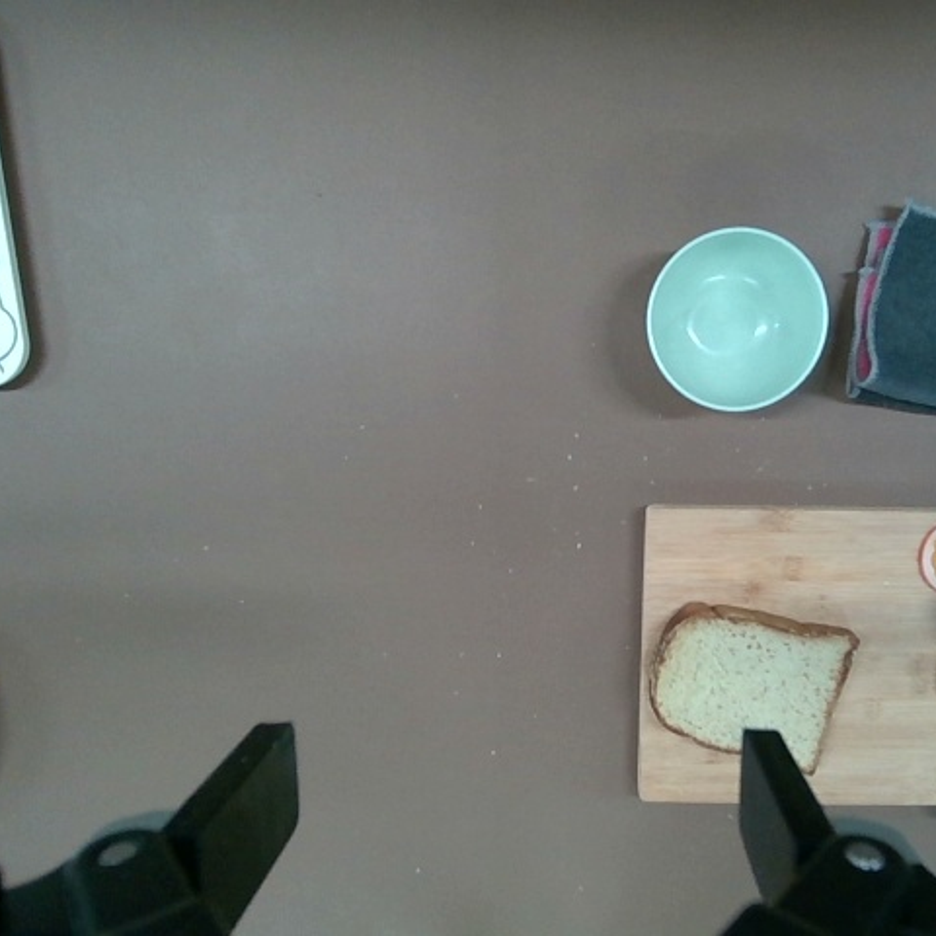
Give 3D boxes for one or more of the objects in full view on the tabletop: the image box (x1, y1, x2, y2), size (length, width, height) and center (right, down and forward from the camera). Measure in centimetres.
1. mint green bowl: [647, 228, 829, 411], [11.7, 11.5, 4.9], [18.3, -10.2, 50.5] cm

